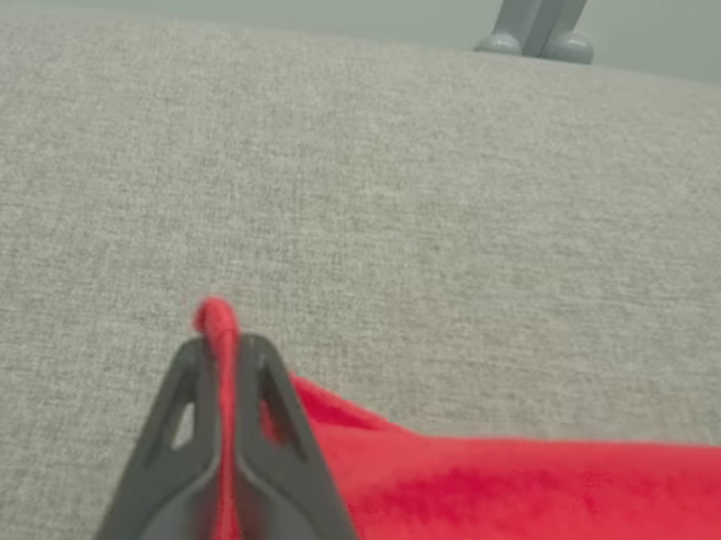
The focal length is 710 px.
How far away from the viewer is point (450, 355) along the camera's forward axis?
0.167m

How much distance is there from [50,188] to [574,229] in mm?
145

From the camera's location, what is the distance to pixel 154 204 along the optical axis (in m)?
0.184

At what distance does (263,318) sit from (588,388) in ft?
0.244

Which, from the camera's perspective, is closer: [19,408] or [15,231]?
[19,408]

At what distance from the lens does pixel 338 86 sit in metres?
0.254

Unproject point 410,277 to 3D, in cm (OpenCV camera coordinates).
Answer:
(1.2, 0.2, 18.3)

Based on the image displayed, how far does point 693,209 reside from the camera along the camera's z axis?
0.234 meters

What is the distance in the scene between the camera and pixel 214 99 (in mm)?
230

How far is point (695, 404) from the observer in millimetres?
173

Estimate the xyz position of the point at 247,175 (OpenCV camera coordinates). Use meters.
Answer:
(-0.032, -0.027, 0.202)

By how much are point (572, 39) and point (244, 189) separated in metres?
0.521

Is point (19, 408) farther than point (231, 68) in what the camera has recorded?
No

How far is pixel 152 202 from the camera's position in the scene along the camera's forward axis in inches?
7.25

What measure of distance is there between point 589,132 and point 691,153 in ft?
0.112

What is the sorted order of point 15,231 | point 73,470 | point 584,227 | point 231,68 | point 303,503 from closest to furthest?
point 303,503 → point 73,470 → point 15,231 → point 584,227 → point 231,68

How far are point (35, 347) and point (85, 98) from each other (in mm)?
106

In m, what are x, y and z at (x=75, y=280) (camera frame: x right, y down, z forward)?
(-0.068, 0.002, 0.158)

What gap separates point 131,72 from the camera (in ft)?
0.775

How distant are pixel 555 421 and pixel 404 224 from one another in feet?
0.218

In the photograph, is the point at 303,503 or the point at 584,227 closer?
the point at 303,503

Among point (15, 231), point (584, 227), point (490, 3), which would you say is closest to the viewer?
point (15, 231)

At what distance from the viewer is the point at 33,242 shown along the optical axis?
0.165 m
